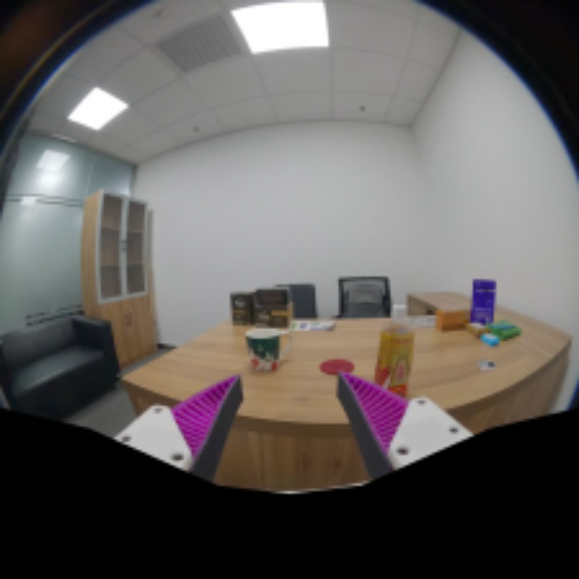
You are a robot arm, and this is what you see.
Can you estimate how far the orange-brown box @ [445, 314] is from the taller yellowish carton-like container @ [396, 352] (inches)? 20.3 inches
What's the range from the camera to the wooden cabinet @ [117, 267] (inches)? 74.2 inches
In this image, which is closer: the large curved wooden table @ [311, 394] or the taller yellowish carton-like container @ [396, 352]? The taller yellowish carton-like container
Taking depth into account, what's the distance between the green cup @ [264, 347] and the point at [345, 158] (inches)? 81.6 inches
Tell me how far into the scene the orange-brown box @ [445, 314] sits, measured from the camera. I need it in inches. 27.6 inches
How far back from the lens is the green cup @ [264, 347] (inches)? 20.9 inches
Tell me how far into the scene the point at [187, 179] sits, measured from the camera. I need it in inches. 86.3 inches
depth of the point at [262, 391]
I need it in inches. 17.3 inches
